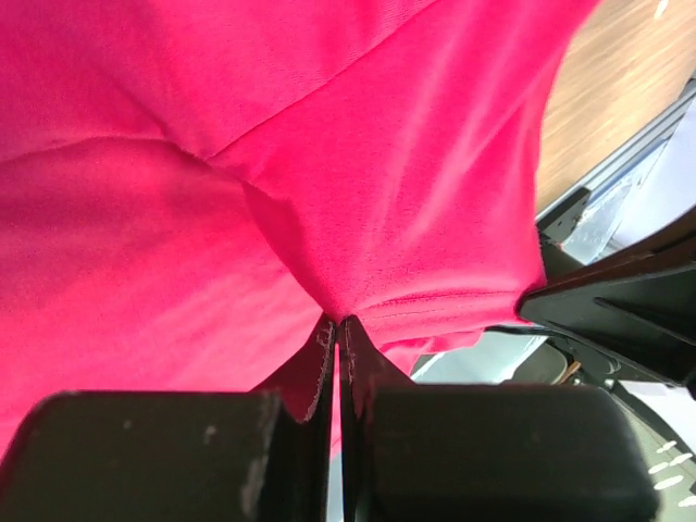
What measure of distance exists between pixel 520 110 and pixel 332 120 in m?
0.100

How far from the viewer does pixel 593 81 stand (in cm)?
29.7

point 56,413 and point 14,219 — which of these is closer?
point 56,413

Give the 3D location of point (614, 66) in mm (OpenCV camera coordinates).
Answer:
(193, -143, 306)

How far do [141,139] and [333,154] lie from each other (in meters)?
0.062

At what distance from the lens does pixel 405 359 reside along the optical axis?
356mm

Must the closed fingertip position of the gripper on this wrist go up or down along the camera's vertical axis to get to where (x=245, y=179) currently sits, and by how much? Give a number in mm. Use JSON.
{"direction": "up", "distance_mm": 47}

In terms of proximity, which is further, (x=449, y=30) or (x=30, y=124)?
(x=449, y=30)

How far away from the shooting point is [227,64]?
12.3cm

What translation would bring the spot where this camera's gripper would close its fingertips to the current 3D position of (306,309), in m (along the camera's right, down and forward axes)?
(-0.020, 0.007, 0.084)

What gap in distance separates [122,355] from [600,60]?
33.2cm

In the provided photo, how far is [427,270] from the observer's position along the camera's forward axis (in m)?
0.173

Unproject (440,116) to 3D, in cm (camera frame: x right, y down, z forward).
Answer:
(3.7, -6.0, 17.3)

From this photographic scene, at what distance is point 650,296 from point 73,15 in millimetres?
240

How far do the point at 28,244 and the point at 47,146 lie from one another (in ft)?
0.099

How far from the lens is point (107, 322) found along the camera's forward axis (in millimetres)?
152

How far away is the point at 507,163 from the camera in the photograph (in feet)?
0.642

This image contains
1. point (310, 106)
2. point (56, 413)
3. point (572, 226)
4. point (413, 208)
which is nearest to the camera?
point (56, 413)

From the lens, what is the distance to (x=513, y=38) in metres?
0.183

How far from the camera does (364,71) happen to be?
154 millimetres

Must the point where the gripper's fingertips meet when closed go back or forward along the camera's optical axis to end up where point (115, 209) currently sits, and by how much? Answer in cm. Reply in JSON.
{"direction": "back", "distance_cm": 2.1}

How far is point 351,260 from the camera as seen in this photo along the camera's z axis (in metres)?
0.151

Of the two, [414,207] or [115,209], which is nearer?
[115,209]

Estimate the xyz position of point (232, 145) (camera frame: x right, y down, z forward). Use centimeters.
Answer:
(-3.8, -3.9, 14.0)

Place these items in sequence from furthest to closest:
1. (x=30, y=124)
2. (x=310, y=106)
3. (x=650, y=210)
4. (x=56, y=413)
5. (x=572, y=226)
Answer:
1. (x=650, y=210)
2. (x=572, y=226)
3. (x=310, y=106)
4. (x=30, y=124)
5. (x=56, y=413)

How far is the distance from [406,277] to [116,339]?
112 millimetres

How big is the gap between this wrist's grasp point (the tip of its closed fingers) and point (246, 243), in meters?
0.052
